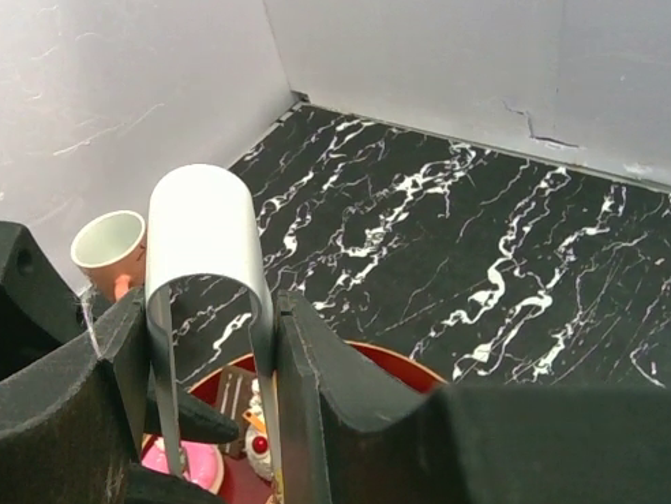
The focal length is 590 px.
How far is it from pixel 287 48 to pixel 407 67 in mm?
200

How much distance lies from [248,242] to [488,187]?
1.948ft

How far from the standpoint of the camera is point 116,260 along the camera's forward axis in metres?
0.550

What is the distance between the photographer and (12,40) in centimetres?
56.7

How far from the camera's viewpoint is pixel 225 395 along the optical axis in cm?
50.1

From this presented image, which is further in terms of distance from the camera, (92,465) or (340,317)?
(340,317)

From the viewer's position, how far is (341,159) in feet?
2.510

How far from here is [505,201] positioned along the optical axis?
2.149ft

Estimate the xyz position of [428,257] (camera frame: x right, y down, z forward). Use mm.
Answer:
(91, 5, 621)

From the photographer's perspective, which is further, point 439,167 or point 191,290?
point 439,167

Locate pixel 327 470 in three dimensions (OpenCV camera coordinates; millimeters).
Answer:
(-1, 26, 72)

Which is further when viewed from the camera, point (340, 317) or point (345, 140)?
point (345, 140)

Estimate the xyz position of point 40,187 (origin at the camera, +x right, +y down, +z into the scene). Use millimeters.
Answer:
(-345, -75, 646)

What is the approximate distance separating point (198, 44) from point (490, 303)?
0.491m

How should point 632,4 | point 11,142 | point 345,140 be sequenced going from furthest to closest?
point 345,140 → point 11,142 → point 632,4

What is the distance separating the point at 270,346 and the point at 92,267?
0.471 m

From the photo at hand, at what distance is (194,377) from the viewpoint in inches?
22.24

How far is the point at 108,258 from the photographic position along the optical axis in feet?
1.945

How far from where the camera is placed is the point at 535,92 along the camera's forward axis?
0.678 metres

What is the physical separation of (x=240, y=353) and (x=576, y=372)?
0.291 m

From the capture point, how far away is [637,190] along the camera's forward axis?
0.632m

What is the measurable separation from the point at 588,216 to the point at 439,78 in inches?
9.63

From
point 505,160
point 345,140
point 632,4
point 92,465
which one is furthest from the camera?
point 345,140
